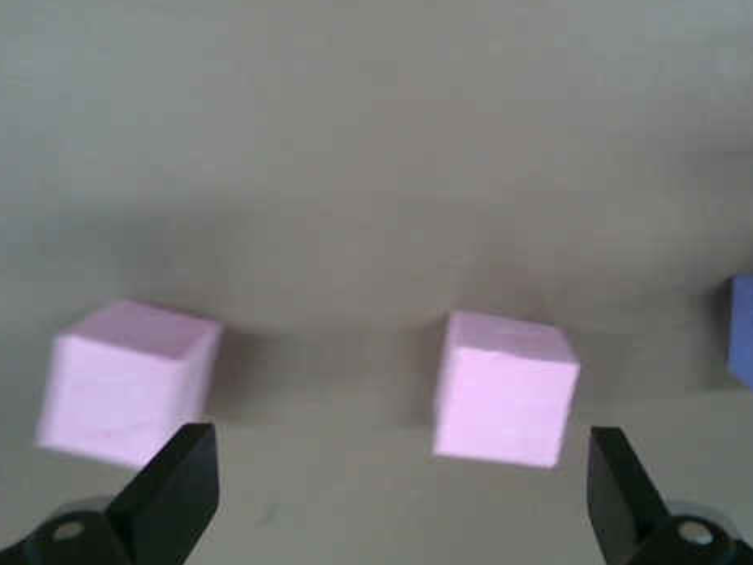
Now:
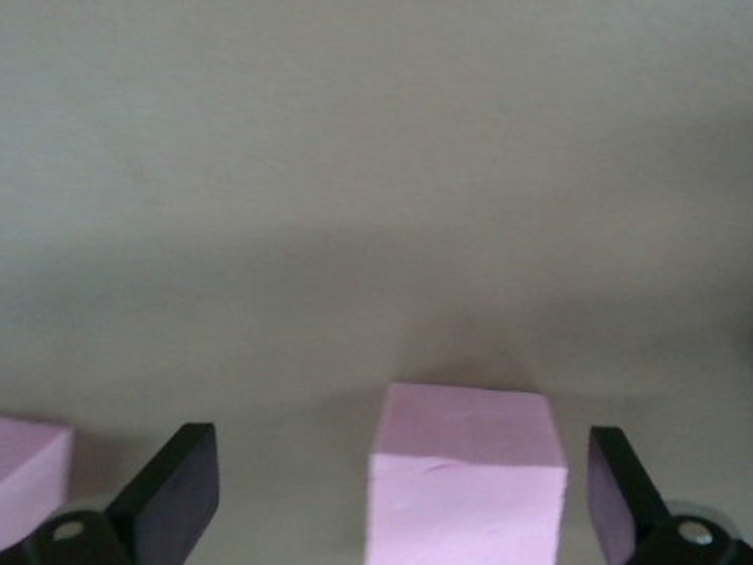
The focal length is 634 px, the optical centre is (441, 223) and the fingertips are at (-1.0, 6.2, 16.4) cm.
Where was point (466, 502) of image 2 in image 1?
[512, 381]
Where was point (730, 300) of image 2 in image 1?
[689, 273]
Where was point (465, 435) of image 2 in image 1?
[512, 342]
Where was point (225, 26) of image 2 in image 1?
[366, 51]
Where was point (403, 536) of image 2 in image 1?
[469, 401]
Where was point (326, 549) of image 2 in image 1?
[395, 425]
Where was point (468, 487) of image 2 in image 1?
[514, 373]
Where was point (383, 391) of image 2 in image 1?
[448, 316]
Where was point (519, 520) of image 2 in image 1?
[543, 396]
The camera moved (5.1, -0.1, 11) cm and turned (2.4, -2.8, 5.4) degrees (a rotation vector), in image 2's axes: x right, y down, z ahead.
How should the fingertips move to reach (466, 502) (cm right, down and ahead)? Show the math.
Match in image 1: (512, 381)
Lens distortion: small
Without the rotation = (512, 381) rotated by (-2.4, 2.8, -5.4) degrees = (561, 402)
Disparity in y = 402 - 502 = -100 px
Pixels from centre = 402 - 223 = 179 px
Depth = (focal length * move down - pixels from centre * move ahead) / disparity = (634 * (-0.1) - 179 * 11) / (-100) = (-63.4 - 1969) / (-100) = -2032.4 / (-100) = 20.3 cm
Right of the camera = (x - centre x) * depth / focal length = (466 - 441) * 20.3 / 634 = 0.8 cm
Down from the camera = (y - centre y) * depth / focal length = (502 - 223) * 20.3 / 634 = 8.9 cm
Offset = (right, down, depth) - fingertips = (0.8, 8.9, 20.3) - (-1.0, 6.2, 16.4) = (1.8, 2.7, 3.9) cm
Would the fingertips close on that exact spot? no
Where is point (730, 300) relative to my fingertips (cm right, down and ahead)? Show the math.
Match in image 1: (689, 273)
Lens distortion: small
Without the rotation = (689, 273) rotated by (-2.4, 2.8, -5.4) degrees = (731, 275)
Disparity in y = 275 - 300 = -25 px
Pixels from centre = 275 - 223 = 52 px
Depth = (focal length * move down - pixels from centre * move ahead) / disparity = (634 * (-0.1) - 52 * 11) / (-25) = (-63.4 - 572) / (-25) = -635.4 / (-25) = 25.4 cm
Right of the camera = (x - centre x) * depth / focal length = (730 - 441) * 25.4 / 634 = 11.6 cm
Down from the camera = (y - centre y) * depth / focal length = (300 - 223) * 25.4 / 634 = 3.1 cm
Offset = (right, down, depth) - fingertips = (11.6, 3.1, 25.4) - (-1.0, 6.2, 16.4) = (12.6, -3.1, 9.0) cm
Would the fingertips close on that exact spot? no
